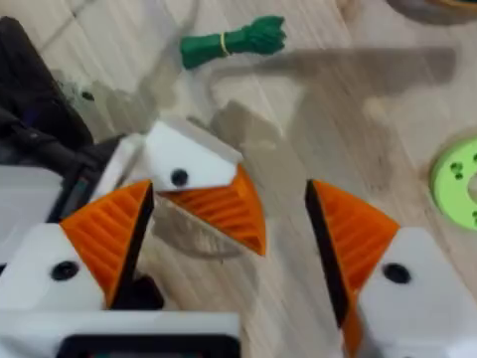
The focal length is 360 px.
The nearer to the camera, of the small dark green vegetable at column 233, row 41 and the white mount at column 187, row 159, is the white mount.
In reality, the white mount at column 187, row 159 is 0.050 m wide.
In this image, the depth of the orange wedge at column 218, row 209 is roughly 0.212 m.
